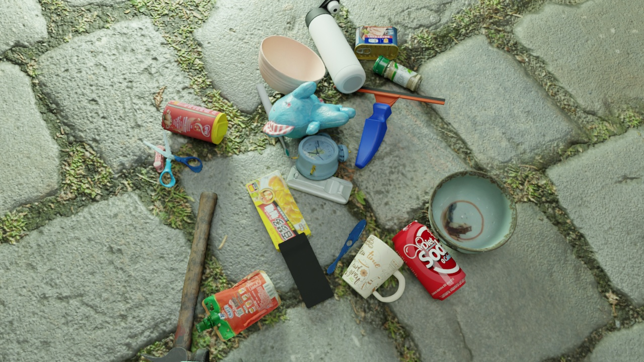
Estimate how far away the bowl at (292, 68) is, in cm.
99.9
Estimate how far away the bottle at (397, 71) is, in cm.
102.9
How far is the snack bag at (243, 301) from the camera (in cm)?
83.8
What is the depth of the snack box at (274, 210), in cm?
92.5
